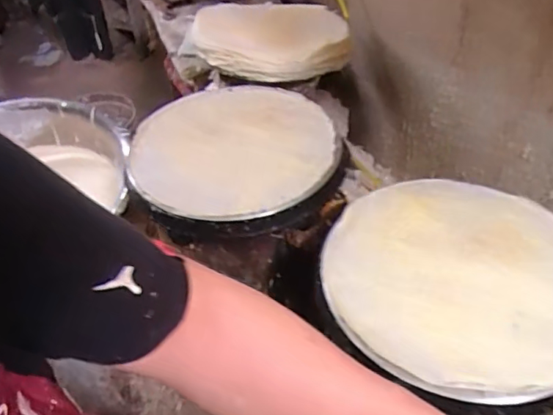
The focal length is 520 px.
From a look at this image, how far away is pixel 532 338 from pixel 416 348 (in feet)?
0.49

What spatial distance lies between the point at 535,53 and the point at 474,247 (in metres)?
0.44

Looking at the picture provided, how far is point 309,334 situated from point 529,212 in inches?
23.31

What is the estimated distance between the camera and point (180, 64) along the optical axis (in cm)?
153.1

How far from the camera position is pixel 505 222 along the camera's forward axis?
0.80 meters

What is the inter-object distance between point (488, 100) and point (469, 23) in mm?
197

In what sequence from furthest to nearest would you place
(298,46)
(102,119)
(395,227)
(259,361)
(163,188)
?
(102,119) → (298,46) → (163,188) → (395,227) → (259,361)

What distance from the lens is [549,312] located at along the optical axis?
2.216 feet

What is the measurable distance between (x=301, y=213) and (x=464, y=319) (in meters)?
0.31

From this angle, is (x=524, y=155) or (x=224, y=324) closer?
(x=224, y=324)

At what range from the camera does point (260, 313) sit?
37.6 cm

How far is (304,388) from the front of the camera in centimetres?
34.2

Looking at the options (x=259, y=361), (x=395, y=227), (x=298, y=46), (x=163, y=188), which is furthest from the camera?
(x=298, y=46)

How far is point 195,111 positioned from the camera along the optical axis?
1052 mm

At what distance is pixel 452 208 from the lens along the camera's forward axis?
32.57 inches

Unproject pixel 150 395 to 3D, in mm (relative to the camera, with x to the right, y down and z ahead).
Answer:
(-351, 525, 1487)

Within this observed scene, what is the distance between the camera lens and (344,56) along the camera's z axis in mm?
1241

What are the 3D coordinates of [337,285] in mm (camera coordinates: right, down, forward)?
(84, 108, 719)

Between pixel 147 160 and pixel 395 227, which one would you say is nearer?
pixel 395 227

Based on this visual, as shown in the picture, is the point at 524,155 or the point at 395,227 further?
the point at 524,155

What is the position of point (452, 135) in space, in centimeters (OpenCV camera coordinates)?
(43.1, -17.7, 125.5)

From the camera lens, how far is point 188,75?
1550 mm

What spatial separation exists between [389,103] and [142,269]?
1308 mm
